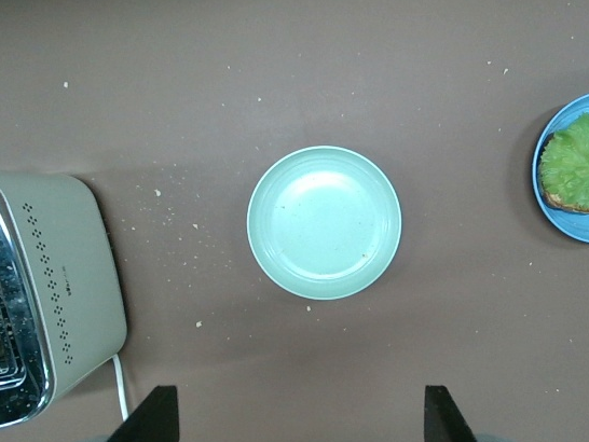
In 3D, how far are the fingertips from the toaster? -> 354 mm in a straight line.
